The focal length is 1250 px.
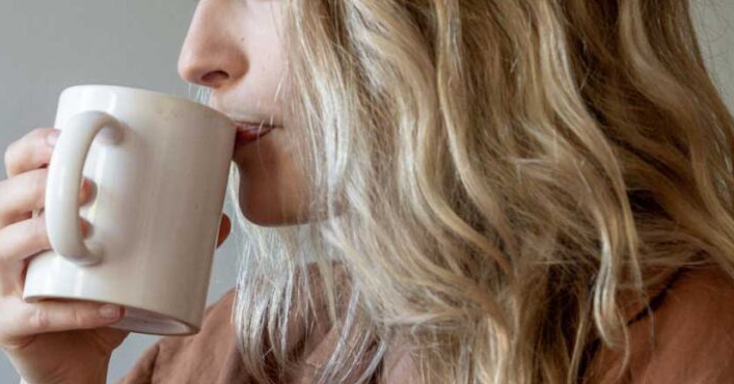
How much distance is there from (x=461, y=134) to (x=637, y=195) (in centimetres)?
13

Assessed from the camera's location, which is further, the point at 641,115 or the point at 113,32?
the point at 113,32

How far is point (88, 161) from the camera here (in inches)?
28.9

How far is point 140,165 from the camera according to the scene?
73cm

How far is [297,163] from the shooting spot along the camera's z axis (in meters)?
0.84

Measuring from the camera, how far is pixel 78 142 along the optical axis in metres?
0.70

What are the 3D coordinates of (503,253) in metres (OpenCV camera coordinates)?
(0.09, 0.04, 0.80)

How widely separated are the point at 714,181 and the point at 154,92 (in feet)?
1.26

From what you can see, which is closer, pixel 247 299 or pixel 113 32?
pixel 247 299

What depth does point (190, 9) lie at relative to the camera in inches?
61.8

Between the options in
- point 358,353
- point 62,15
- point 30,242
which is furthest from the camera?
point 62,15

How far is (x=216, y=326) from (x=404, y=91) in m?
0.37

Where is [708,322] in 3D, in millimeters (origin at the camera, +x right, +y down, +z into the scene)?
(199, 76, 735)

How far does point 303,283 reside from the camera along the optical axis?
106 centimetres

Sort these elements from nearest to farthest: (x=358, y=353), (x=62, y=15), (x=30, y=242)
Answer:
(x=30, y=242)
(x=358, y=353)
(x=62, y=15)

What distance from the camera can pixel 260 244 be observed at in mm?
1105

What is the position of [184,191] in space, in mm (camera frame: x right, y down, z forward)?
(-110, 0, 746)

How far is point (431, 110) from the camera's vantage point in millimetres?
795

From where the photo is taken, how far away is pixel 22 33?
59.6 inches

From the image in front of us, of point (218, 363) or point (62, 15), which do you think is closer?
point (218, 363)

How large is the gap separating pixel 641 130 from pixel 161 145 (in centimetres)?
32

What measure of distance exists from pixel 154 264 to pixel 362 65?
0.19m

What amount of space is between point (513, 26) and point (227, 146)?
0.66 ft
